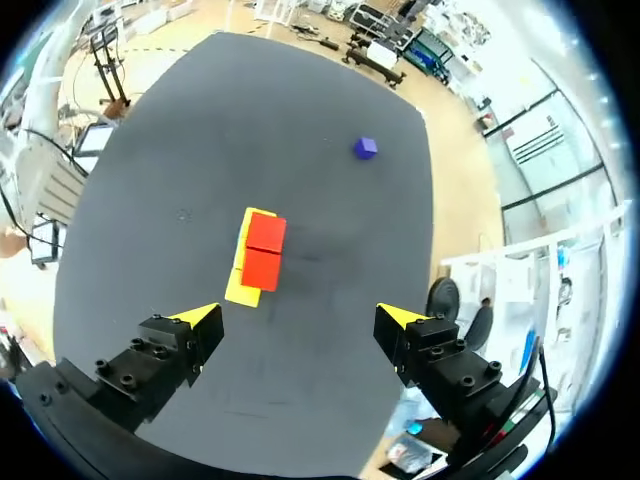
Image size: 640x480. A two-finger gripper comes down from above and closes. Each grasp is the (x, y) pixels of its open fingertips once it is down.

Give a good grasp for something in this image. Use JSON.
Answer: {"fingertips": [[350, 145], [374, 157]]}

